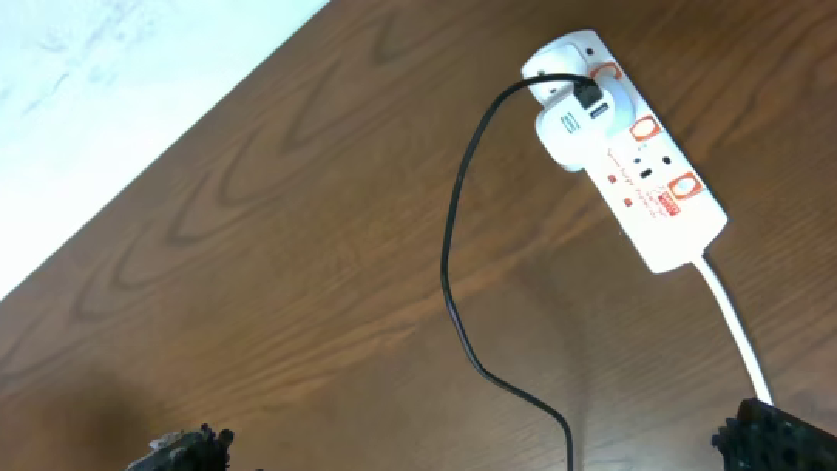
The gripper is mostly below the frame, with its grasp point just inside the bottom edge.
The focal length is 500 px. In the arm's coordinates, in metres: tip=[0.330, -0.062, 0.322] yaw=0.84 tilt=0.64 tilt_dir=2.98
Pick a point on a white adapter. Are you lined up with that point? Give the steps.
White adapter: pixel (607, 139)
Where the gripper would land if lowered vertically: (617, 358)
Gap right in the image: about 0.001 m
Gap up in the image: about 0.162 m
Image right, in the arm's axes = (cos(yaw), sin(yaw)) = (cos(0.84), sin(0.84)) = (0.667, 0.745)
Image up, in the arm's axes = (-sin(yaw), cos(yaw)) = (-0.745, 0.667)
Move = gap right * image right + gap up * image up = 0.001 * (0.667, 0.745) + 0.162 * (-0.745, 0.667) = (-0.120, 0.109) m
New position = tip + move = (0.330, -0.062) + (-0.120, 0.109) = (0.210, 0.047) m
Length of the move = sqrt((-0.120)^2 + 0.109^2) = 0.162 m
Lined up (within 0.02 m)? 0.162 >= 0.02, so no
